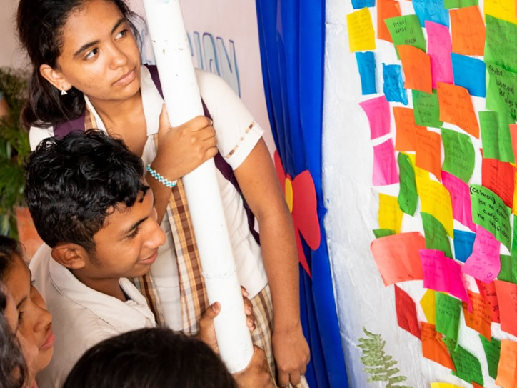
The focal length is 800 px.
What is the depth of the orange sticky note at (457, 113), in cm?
135.8
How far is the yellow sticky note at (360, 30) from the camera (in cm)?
158.2
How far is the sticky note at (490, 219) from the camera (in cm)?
134.5
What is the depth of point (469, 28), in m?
1.280
